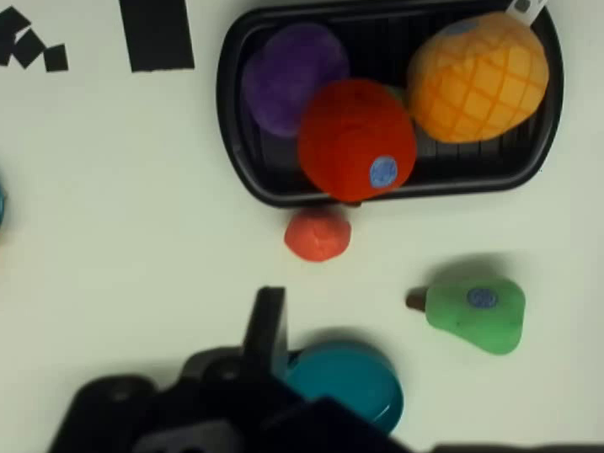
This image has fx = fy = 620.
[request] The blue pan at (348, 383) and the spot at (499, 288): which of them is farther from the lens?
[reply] the blue pan at (348, 383)
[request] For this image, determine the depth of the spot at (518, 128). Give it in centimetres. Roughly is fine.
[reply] 48 centimetres
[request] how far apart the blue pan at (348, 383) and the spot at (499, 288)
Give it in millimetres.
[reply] 171 millimetres
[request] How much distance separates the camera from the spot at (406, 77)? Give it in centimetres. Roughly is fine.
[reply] 47 centimetres
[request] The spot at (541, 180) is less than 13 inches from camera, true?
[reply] no
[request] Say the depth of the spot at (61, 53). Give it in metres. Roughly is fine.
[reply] 0.50 metres
